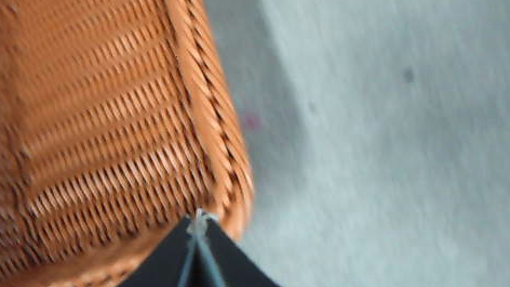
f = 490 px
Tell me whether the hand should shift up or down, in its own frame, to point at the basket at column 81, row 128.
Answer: down
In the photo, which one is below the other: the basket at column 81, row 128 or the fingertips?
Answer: the fingertips
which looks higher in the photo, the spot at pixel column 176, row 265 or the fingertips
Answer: the fingertips
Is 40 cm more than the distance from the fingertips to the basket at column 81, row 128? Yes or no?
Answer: yes
